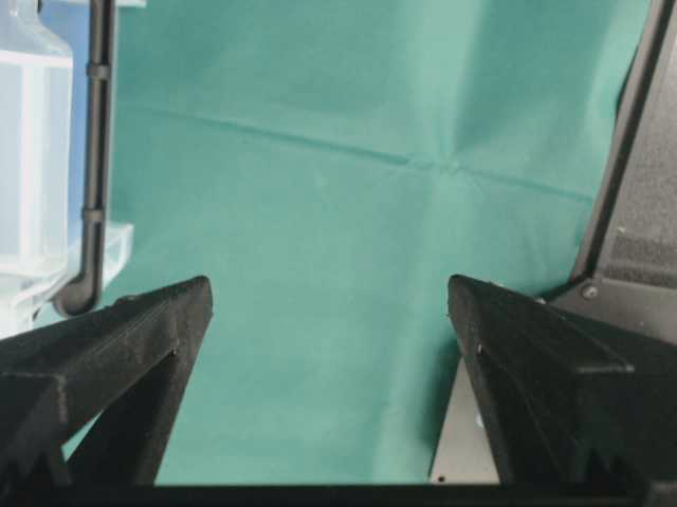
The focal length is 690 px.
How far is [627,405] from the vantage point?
84 mm

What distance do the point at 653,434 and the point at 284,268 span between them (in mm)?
337

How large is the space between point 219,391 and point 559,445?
341 millimetres

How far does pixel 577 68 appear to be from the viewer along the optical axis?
376 mm

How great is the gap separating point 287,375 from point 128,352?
0.32 metres

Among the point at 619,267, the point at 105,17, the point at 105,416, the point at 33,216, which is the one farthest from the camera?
the point at 619,267

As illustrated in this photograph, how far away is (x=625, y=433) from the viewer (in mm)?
83

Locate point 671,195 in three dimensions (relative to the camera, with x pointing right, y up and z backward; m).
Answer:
(0.194, 0.038, -0.397)

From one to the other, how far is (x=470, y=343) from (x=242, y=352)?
0.29 m

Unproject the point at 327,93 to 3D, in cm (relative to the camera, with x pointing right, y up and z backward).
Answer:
(-0.4, 9.3, -38.0)

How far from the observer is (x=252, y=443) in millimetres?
443

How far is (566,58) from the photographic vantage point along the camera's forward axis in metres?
0.37

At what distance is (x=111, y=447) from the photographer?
12.1cm

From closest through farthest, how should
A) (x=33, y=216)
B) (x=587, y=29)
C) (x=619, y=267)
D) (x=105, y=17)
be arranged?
(x=33, y=216) → (x=105, y=17) → (x=587, y=29) → (x=619, y=267)

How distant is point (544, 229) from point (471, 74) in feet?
0.33

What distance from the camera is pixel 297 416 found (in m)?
0.44

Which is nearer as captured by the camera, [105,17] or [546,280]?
[105,17]

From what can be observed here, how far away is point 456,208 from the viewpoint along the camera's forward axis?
0.40 meters

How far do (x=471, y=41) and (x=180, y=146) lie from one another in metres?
0.17

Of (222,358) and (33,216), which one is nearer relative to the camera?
(33,216)

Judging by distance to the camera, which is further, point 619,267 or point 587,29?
point 619,267

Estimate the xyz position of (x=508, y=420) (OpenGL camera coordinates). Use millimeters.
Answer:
(32, -30, -128)

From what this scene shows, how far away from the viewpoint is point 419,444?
1.455 ft
